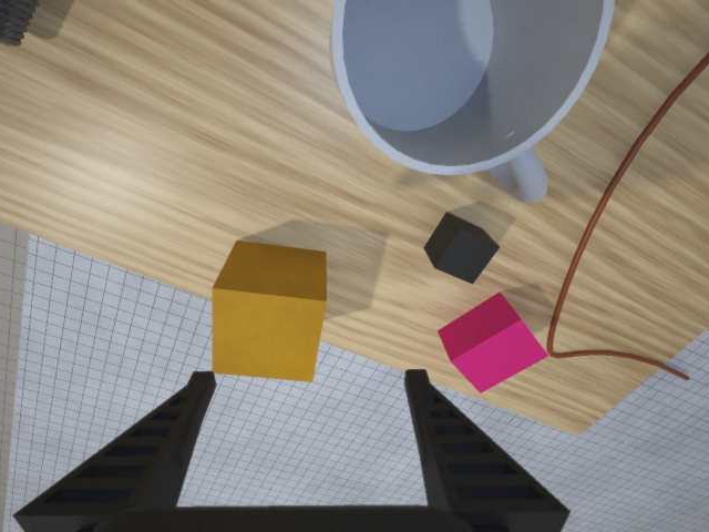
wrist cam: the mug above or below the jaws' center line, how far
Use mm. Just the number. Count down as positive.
-84

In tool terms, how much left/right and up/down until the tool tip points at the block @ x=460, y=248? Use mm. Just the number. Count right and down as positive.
75, -2

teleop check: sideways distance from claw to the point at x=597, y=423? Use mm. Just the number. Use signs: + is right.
233

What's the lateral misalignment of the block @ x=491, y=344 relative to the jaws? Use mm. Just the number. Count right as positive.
103

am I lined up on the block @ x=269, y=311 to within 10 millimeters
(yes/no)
no

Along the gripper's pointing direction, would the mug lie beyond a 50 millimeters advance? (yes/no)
yes

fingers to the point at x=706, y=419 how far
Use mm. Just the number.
398

